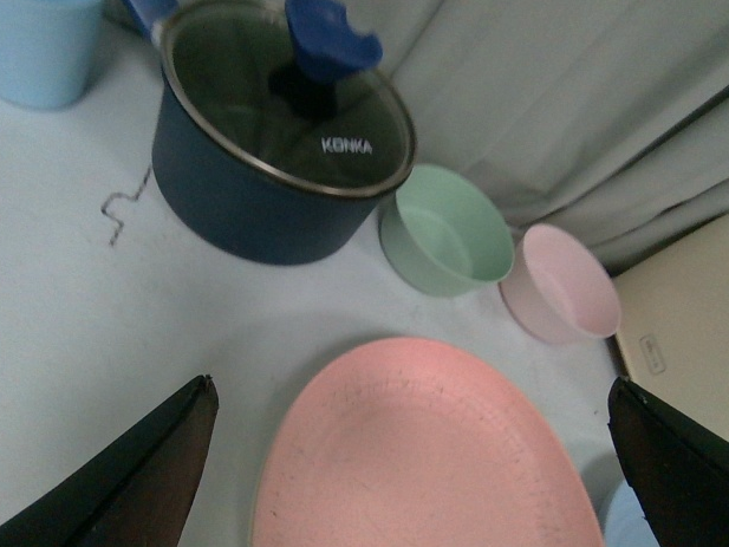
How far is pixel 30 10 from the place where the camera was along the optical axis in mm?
240

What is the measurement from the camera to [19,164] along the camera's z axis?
0.898 ft

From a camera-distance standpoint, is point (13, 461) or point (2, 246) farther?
point (2, 246)

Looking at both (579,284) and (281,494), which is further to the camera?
(579,284)

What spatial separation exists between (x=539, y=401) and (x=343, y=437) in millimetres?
196

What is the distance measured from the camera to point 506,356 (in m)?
0.395

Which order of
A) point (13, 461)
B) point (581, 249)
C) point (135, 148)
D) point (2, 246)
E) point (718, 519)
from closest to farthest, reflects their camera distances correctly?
point (718, 519), point (13, 461), point (2, 246), point (135, 148), point (581, 249)

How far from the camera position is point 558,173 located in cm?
43.0

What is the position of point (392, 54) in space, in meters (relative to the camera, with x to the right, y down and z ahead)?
(0.021, -0.163, 0.352)

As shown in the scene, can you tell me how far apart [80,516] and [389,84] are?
338 millimetres

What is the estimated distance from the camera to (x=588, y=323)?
0.441 m

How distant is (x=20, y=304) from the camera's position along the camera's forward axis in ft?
0.764

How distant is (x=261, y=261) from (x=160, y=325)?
3.09 inches

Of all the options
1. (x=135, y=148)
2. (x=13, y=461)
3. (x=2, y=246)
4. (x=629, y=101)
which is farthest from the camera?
(x=629, y=101)

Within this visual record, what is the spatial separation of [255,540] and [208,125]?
0.199m

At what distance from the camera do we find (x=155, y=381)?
24.4 cm

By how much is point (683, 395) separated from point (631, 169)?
19.9 centimetres

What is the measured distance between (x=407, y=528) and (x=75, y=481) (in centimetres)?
23.2

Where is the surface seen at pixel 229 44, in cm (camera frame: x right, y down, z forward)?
(-8.0, -13.7, 28.1)

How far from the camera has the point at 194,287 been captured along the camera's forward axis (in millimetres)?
285

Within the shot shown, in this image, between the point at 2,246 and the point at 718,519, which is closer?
the point at 718,519

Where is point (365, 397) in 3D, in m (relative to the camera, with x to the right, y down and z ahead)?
(0.001, 0.075, 0.284)

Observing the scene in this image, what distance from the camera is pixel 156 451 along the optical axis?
0.075 metres
